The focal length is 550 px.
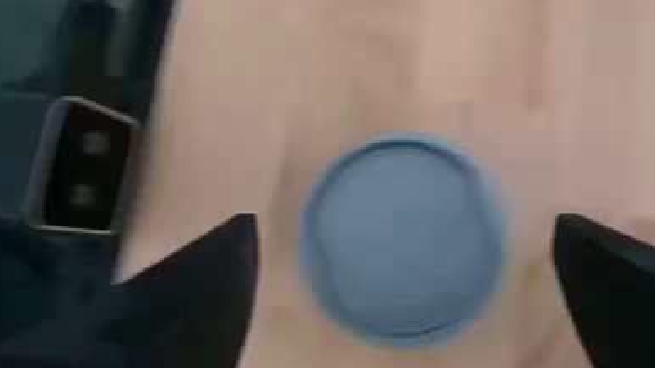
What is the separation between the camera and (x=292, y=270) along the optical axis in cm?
20.2

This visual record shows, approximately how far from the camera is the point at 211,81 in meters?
0.217

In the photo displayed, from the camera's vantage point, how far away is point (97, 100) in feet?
0.628

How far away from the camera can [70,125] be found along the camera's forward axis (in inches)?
6.89

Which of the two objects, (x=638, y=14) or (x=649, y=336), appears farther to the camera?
(x=638, y=14)

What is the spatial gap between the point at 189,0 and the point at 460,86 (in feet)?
0.378

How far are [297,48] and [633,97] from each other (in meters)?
0.125

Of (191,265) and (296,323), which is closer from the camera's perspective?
(191,265)

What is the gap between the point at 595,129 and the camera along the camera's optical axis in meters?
0.187

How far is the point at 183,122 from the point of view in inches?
8.56

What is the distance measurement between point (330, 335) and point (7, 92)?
130mm

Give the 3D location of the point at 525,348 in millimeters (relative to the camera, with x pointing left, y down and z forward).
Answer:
(-67, 55, 184)

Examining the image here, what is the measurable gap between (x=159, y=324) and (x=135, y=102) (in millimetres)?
168

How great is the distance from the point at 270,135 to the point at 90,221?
0.224 feet

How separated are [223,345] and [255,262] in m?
0.019

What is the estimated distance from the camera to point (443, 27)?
0.202 meters

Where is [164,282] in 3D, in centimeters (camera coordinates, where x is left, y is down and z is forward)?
(2.2, 1.3, 7.8)

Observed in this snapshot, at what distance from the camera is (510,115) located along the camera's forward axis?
0.634 feet

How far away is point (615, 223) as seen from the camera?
0.182 metres

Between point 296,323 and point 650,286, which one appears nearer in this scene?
point 650,286

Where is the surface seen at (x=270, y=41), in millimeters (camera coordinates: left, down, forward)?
(22, -56, 215)

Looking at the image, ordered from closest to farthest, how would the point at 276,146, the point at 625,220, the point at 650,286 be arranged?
the point at 650,286
the point at 625,220
the point at 276,146

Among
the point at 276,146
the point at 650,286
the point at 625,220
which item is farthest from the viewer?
the point at 276,146
